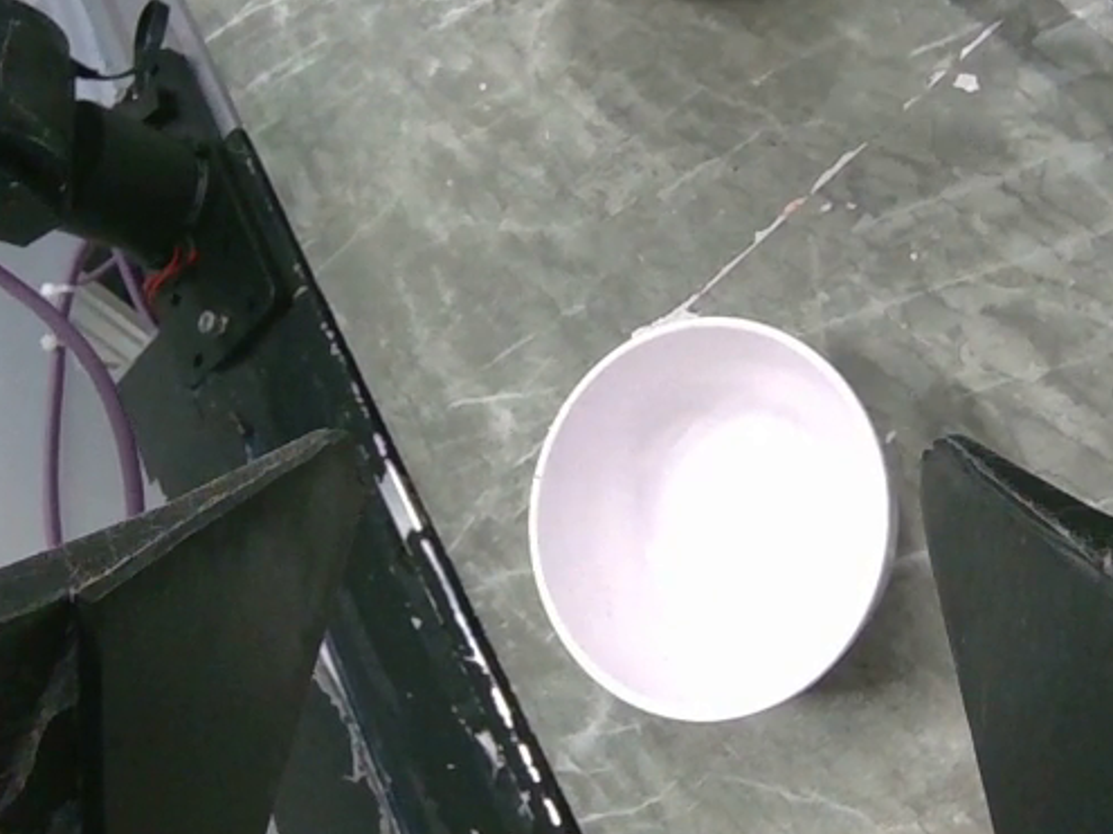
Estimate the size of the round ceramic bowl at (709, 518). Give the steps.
Real size ≈ 11.0 cm
Edge pixels: (711, 320), (711, 720)
Size in pixels = 720 - 320 = 400 px
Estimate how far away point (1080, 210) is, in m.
0.293
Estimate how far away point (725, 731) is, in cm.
30.8
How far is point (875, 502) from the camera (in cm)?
25.1
